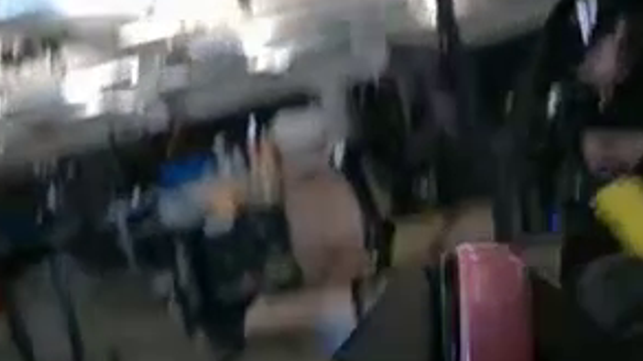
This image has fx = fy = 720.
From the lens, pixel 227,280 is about 458.2cm away.
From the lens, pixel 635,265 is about 20.0cm away.
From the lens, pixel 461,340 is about 7.4cm away.
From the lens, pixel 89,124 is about 495.3cm away.
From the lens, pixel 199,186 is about 464.1cm away.
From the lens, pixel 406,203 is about 243.0cm away.
